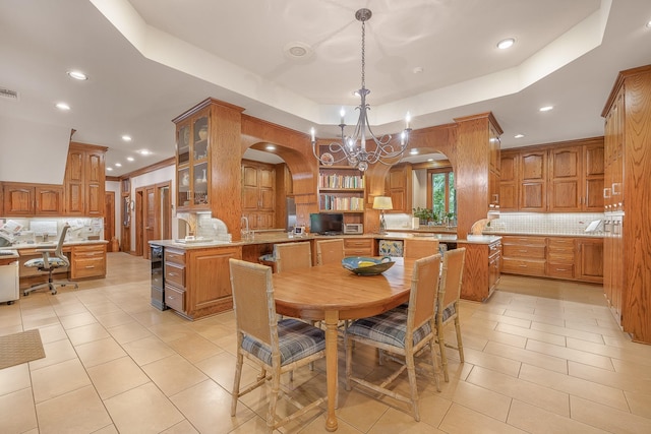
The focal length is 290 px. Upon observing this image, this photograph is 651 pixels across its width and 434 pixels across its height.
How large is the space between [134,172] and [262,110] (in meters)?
6.94

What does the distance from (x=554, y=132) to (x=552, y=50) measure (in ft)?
8.80

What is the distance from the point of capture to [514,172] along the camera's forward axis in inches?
237

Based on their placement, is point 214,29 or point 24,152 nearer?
point 214,29

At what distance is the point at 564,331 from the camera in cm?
308

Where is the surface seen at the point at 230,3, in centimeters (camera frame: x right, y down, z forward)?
(-77, -173, 235)

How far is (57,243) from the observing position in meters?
4.91

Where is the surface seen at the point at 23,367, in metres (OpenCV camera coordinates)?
(-2.48, 1.24, 2.38)

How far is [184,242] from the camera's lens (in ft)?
12.0

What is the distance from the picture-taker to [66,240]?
541 cm

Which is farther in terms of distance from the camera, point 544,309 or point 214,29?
point 544,309

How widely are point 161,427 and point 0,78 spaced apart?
3998 mm

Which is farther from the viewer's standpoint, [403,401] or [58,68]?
[58,68]

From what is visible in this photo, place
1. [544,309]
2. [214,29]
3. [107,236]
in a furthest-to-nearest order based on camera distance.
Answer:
[107,236] > [544,309] > [214,29]

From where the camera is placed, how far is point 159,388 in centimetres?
209

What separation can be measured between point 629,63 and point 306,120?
139 inches

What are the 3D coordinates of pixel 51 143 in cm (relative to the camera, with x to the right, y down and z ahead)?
(-458, -122, 484)

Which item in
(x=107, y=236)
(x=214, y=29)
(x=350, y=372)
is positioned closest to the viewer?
(x=350, y=372)

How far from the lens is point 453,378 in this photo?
7.23 feet

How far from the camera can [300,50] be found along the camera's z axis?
2990 mm

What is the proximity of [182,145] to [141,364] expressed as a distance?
2947 millimetres

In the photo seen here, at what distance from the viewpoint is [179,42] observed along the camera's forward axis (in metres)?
2.87

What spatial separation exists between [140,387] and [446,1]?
3753mm
